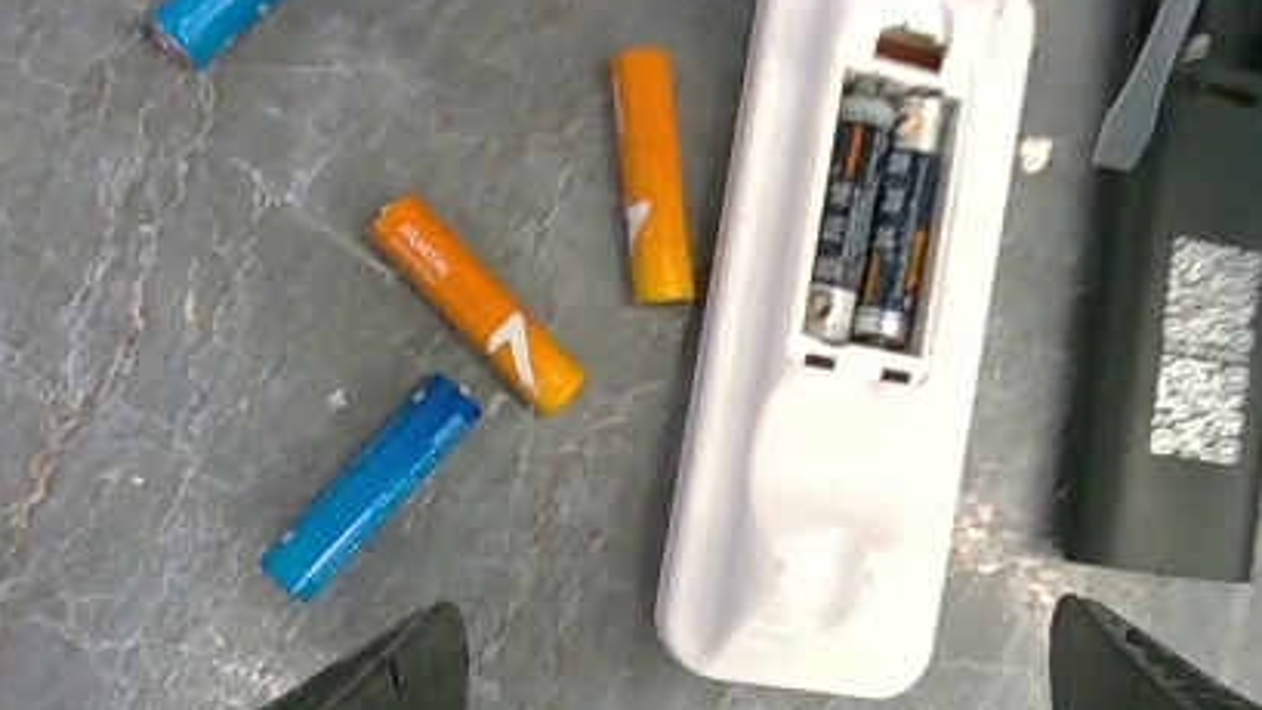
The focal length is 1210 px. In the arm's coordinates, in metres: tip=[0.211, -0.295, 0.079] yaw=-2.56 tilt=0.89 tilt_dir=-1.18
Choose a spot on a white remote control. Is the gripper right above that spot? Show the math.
White remote control: at (819, 421)
Spot straight below the gripper: (684, 597)
Error right in the image ≈ 0.022 m
Error up in the image ≈ 0.030 m
Image right, in the arm's axes = (cos(yaw), sin(yaw)) = (cos(-2.56), sin(-2.56)) = (-0.836, -0.549)
Image up, in the arm's axes = (-sin(yaw), cos(yaw)) = (0.549, -0.836)
Move = error right · image right + error up · image up = 0.022 · (-0.836, -0.549) + 0.030 · (0.549, -0.836) = (-0.002, -0.037) m
Goal = tip + move = (0.211, -0.295) + (-0.002, -0.037) = (0.209, -0.332) m
Length of the move = √((-0.002)² + (-0.037)²) = 0.037 m
Lined up (within 0.02 m)? 0.037 ≥ 0.02, so no
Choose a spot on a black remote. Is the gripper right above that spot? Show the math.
Black remote: at (1208, 322)
Spot straight below the gripper: (684, 597)
Error right in the image ≈ 0.099 m
Error up in the image ≈ 0.049 m
Image right, in the arm's axes = (cos(yaw), sin(yaw)) = (cos(-2.56), sin(-2.56)) = (-0.836, -0.549)
Image up, in the arm's axes = (-sin(yaw), cos(yaw)) = (0.549, -0.836)
Move = error right · image right + error up · image up = 0.099 · (-0.836, -0.549) + 0.049 · (0.549, -0.836) = (-0.056, -0.095) m
Goal = tip + move = (0.211, -0.295) + (-0.056, -0.095) = (0.155, -0.390) m
Length of the move = √((-0.056)² + (-0.095)²) = 0.110 m
Lined up (within 0.02 m)? 0.110 ≥ 0.02, so no
